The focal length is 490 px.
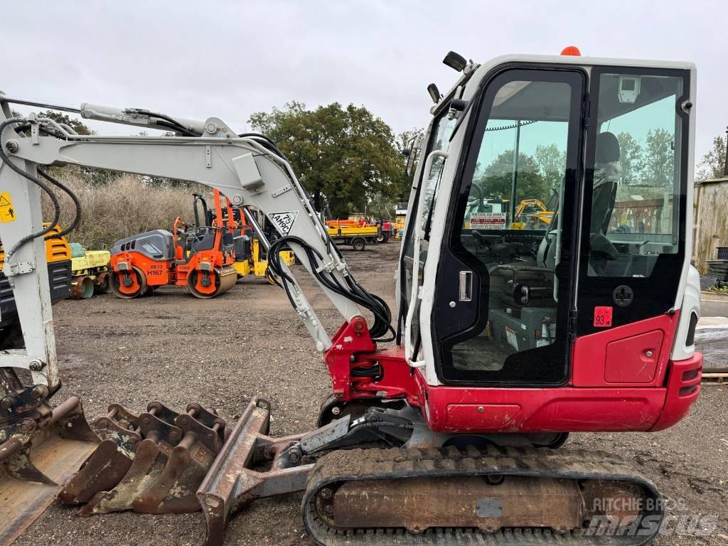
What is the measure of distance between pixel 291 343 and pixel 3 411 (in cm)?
442

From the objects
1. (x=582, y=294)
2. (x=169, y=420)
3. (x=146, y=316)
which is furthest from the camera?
(x=146, y=316)

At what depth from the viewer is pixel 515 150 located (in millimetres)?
2723

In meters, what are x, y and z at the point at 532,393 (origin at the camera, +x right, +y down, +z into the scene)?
(0.92, 0.66, 2.66)

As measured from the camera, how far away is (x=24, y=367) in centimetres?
320

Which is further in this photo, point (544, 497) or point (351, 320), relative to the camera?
point (351, 320)

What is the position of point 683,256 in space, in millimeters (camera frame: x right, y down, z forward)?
(1713, -90, 2609)

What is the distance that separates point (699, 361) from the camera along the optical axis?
9.07 feet

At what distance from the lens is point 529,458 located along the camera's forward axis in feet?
9.34

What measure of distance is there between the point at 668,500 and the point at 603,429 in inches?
51.5

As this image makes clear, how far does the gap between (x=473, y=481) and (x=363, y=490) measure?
629 millimetres

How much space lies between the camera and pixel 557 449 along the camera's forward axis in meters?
3.06

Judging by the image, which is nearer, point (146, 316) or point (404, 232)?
point (404, 232)

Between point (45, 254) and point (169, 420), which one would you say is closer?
point (45, 254)

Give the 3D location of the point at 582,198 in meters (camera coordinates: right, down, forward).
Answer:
(1.16, -0.39, 2.59)

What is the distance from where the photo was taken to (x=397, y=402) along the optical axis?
3840 millimetres

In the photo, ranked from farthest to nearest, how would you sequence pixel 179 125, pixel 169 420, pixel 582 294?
pixel 169 420 > pixel 179 125 > pixel 582 294

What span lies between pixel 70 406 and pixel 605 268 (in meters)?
3.80

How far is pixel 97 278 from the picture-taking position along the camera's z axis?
11273mm

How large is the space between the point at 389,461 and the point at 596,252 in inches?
65.0

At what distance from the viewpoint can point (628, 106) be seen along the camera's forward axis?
8.46 ft

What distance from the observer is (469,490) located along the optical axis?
2738 millimetres

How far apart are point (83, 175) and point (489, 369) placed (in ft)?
74.4
